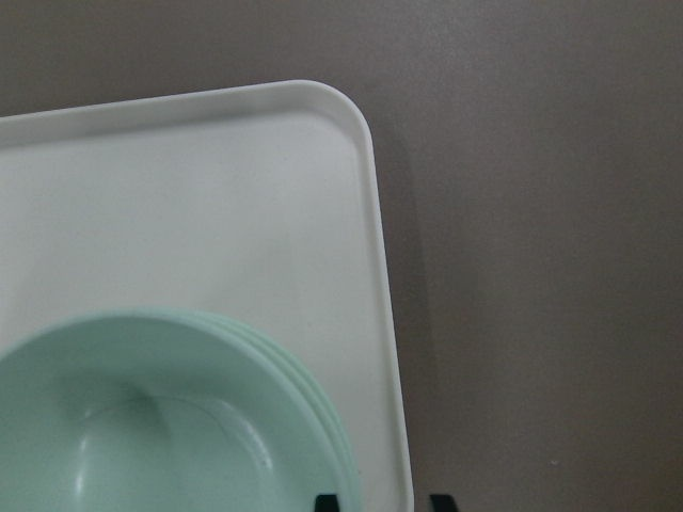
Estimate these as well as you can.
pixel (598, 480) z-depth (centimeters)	21.3
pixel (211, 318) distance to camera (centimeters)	22.1
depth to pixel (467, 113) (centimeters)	23.7
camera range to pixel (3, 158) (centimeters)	24.8
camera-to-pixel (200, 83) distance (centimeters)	24.8
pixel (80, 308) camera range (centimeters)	23.6
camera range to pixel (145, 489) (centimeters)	20.7
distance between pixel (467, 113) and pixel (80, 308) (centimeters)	20.8
